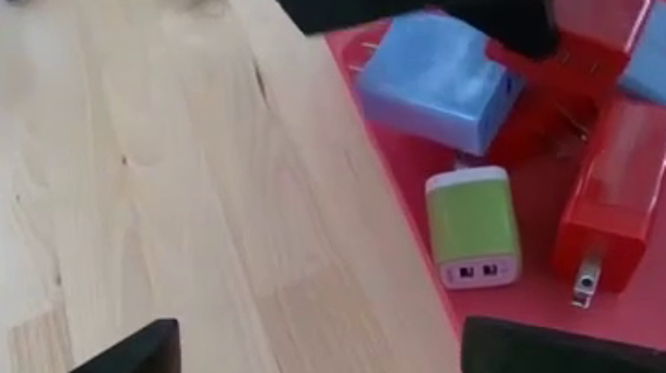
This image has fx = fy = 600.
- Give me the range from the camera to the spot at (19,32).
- 16.7 in.
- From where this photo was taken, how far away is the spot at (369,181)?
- 11.5 in.
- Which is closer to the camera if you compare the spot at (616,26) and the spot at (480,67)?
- The spot at (616,26).
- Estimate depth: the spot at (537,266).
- 9.9 in.
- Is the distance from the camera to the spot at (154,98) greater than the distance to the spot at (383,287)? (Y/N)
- Y.
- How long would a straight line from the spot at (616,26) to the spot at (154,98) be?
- 9.6 in.
